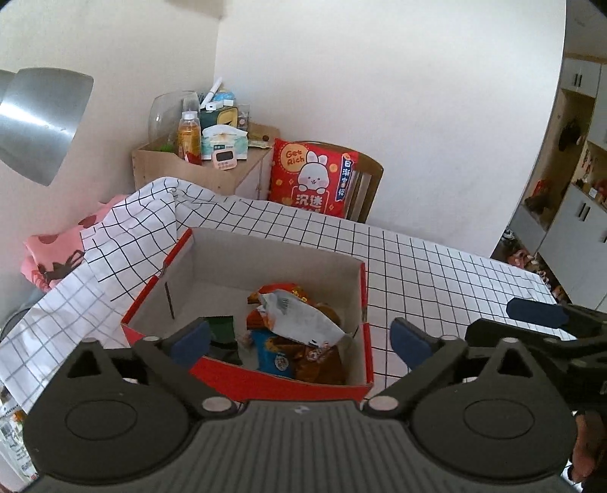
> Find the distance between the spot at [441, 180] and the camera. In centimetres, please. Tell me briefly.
Looks like 122.9 cm.
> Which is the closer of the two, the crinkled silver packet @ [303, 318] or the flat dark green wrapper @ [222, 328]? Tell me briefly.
The crinkled silver packet is closest.
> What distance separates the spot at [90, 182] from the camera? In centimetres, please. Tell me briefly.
57.4 cm from the camera.
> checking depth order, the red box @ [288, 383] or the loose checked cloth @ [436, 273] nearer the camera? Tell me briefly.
The red box is nearer.
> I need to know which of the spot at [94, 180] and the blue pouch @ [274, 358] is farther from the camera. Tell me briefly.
The spot at [94, 180].
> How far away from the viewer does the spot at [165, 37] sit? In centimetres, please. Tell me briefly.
Maybe 64.3 cm.
